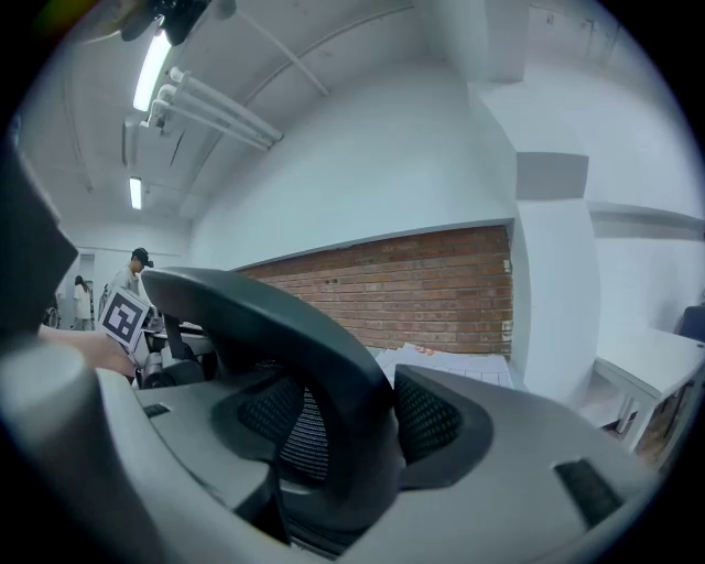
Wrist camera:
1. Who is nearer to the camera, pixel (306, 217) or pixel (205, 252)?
pixel (306, 217)
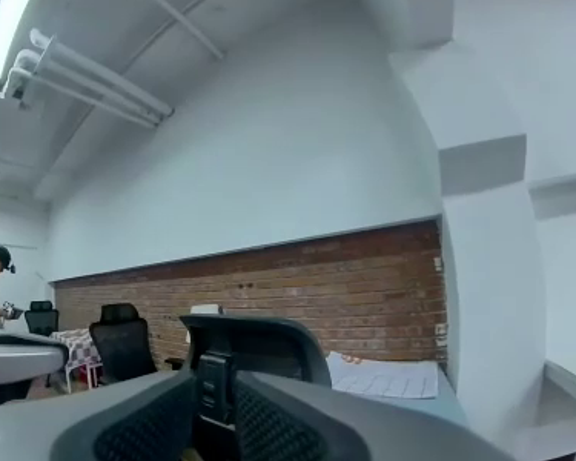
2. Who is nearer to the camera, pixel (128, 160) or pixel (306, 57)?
pixel (306, 57)
